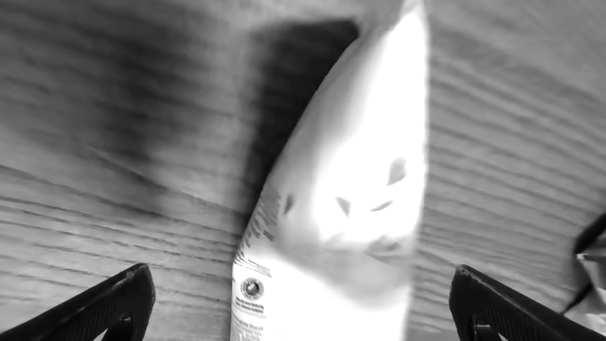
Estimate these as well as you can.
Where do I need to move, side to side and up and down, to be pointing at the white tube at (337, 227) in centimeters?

right by 1.2 centimeters, then up by 1.4 centimeters

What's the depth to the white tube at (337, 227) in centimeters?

~9.7 centimeters

